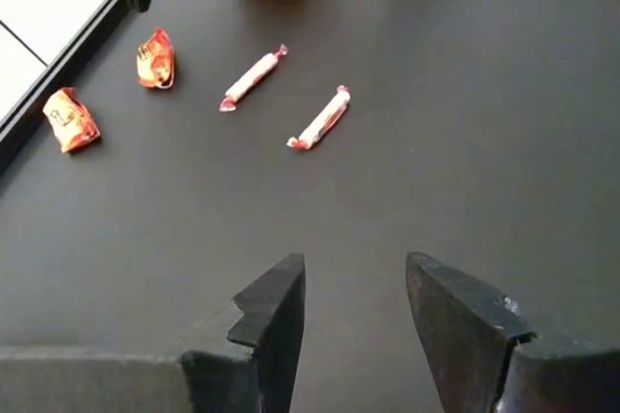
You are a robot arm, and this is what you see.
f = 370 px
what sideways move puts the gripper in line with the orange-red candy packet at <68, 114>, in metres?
left 0.248
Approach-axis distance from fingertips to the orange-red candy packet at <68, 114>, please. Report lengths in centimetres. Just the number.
26.0
